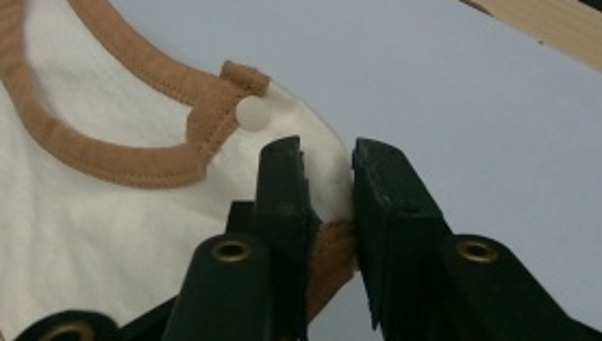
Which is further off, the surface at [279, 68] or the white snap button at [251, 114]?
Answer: surface at [279, 68]
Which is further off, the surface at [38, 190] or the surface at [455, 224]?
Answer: surface at [455, 224]
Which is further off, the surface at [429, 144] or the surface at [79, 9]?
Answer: surface at [429, 144]
